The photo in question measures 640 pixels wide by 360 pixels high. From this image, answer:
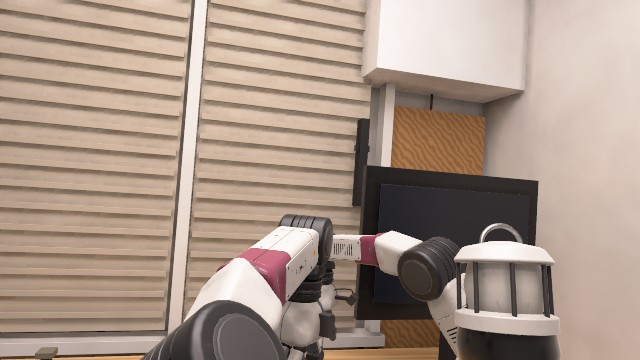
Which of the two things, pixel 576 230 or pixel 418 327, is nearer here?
pixel 576 230

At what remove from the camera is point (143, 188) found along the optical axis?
1749 mm

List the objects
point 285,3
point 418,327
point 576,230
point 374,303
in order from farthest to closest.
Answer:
1. point 418,327
2. point 285,3
3. point 576,230
4. point 374,303

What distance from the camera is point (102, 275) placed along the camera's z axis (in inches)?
67.06

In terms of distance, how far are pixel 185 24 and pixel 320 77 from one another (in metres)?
0.633

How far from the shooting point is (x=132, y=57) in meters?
1.769

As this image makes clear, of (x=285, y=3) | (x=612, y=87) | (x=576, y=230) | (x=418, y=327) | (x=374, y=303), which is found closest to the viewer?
(x=374, y=303)

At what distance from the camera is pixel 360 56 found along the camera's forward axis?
203.4 centimetres

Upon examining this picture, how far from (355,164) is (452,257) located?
121.0cm

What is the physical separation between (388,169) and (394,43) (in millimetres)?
711

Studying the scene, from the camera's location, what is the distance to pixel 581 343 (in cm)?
162.9

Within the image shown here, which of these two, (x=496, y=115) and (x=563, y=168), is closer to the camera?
(x=563, y=168)

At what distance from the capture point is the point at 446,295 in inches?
28.70

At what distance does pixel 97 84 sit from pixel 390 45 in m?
1.240

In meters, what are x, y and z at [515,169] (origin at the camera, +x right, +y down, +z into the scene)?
(0.954, -0.051, 2.053)

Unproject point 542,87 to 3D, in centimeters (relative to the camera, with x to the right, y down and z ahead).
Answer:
(101.8, -42.3, 192.5)

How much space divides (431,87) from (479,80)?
0.229m

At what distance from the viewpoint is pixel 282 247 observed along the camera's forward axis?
492mm

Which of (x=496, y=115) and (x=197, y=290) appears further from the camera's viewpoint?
(x=496, y=115)

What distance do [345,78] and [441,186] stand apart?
2.528ft

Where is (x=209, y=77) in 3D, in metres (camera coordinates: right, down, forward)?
(-0.479, -0.445, 1.825)

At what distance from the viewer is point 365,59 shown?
1.984m

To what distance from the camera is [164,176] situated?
1794 mm
